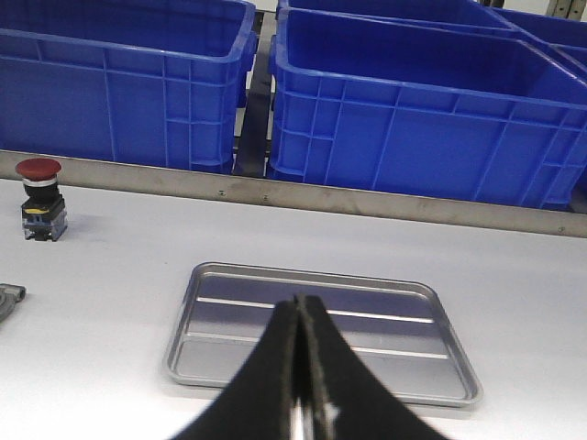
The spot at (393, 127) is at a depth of 0.543 m.
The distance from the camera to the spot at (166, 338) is 0.362 m.
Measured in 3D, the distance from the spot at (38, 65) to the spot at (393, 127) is 0.409 m.
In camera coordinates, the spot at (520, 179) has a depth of 0.582 m.
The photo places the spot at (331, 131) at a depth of 0.548 m.
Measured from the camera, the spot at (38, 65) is 0.504 m away.
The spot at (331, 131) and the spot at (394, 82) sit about 0.091 m from each other.
